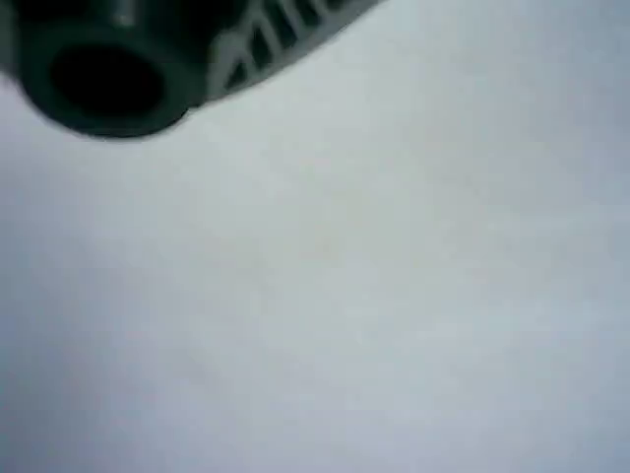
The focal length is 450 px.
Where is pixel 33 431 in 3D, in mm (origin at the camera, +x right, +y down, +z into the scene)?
(-126, 92, 205)

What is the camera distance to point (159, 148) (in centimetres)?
17.3

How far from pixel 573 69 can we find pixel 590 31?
1.6 cm

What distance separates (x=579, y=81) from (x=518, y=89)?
0.027 meters

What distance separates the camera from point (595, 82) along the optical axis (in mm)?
188

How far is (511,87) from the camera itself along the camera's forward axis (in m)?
0.184

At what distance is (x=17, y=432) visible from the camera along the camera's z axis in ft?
0.670

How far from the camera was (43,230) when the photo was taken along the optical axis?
0.177 meters

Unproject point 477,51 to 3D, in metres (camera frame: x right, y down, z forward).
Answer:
(0.067, -0.070, 0.177)

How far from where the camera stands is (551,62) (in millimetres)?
183

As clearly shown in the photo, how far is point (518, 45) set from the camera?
0.179 m

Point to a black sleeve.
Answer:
(103,83)

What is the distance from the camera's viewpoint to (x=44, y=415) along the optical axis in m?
0.202
